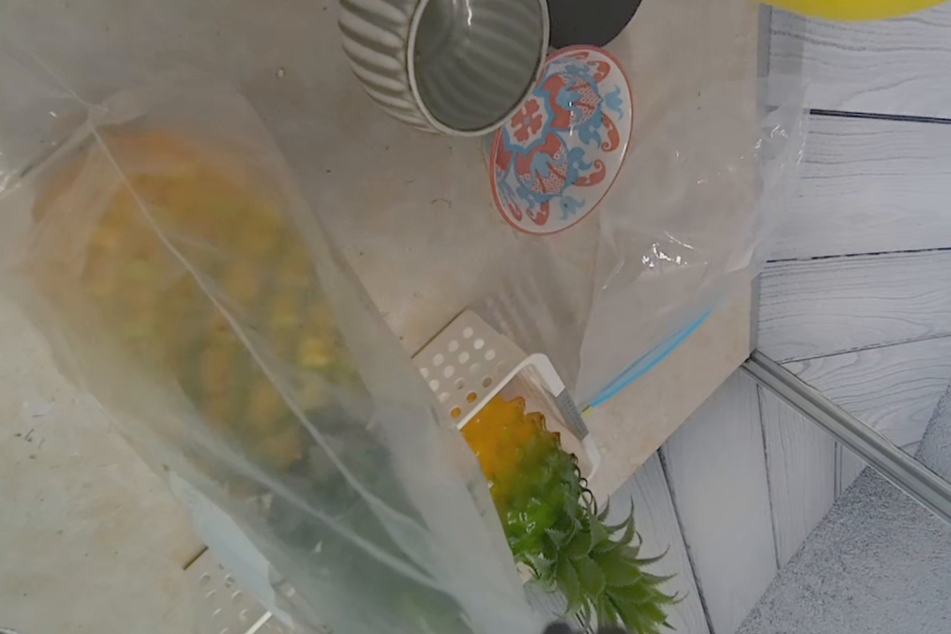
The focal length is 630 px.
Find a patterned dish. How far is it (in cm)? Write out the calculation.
Pixel: (561, 141)
Endpoints: (508, 222), (619, 65)
Apparent span = √((619 − 508)² + (222 − 65)²) = 192 px
Actual span ≈ 12.4 cm
Depth = focal length × actual span ÷ apparent span = 630 × 12.4 ÷ 192 = 40.7 cm
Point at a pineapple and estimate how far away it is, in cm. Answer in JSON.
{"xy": [579, 552], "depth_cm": 46.9}
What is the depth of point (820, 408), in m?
0.905
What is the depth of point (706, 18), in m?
0.532
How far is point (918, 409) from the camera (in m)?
0.792
